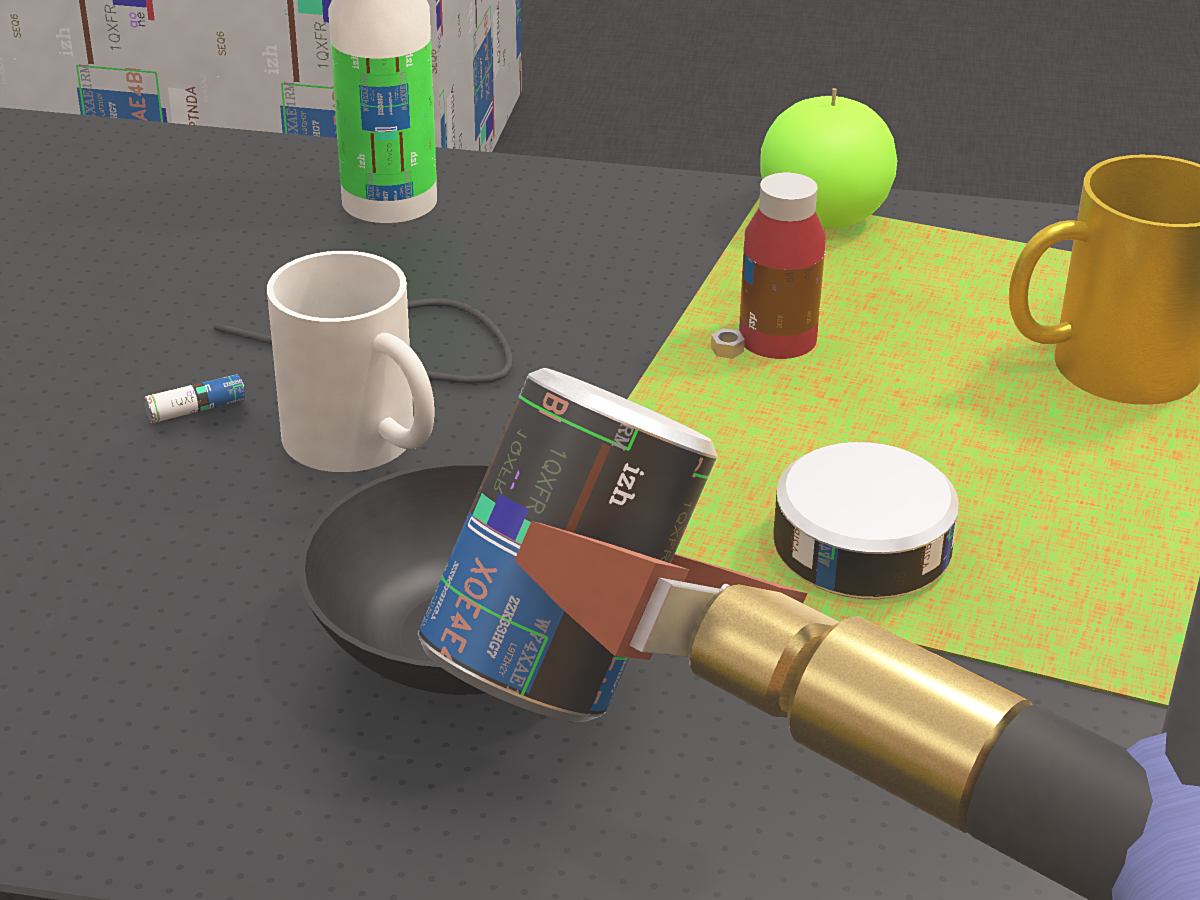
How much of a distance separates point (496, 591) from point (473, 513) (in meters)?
0.034

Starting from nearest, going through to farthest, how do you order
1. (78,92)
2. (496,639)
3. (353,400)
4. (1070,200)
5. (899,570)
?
(496,639) → (899,570) → (353,400) → (78,92) → (1070,200)

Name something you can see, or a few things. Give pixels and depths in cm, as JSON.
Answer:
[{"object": "mug", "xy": [346, 362], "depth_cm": 97.2}]

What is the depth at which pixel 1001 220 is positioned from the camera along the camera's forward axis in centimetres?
123.1

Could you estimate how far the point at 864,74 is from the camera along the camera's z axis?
10.677 feet

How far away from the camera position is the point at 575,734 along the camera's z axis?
2.809ft

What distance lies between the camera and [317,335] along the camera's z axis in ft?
3.160

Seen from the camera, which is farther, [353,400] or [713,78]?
[713,78]

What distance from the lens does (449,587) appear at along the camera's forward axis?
710 mm

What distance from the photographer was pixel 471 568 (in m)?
0.703

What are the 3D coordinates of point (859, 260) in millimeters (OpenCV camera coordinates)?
(153, -112, 1186)

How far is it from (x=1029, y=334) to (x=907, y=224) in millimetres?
180

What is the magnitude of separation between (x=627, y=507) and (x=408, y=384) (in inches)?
13.49

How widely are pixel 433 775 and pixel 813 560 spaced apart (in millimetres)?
207

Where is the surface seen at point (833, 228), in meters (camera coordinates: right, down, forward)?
(0.142, -0.134, 1.217)

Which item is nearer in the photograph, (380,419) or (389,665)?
(389,665)

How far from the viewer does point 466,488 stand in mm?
939

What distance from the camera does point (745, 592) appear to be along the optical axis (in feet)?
2.182
